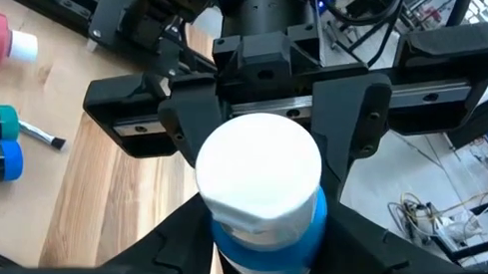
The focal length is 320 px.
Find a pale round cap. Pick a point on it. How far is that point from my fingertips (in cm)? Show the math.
Where the fingertips would meet: pixel (260, 204), depth: about 10.9 cm
Pale round cap: pixel (24, 48), depth: about 30.9 cm
Ahead = object depth - fingertip depth = 30.9 - 10.9 = 20.0 cm
Right of the fingertips: about -20.8 cm
Down from the fingertips: about -11.6 cm
Distance = sqrt(ahead^2 + right^2 + down^2) = sqrt(20.0^2 + (-20.8)^2 + (-11.6)^2) = 31.1 cm
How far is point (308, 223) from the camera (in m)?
0.078
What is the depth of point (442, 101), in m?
0.152
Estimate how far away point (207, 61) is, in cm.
54.2
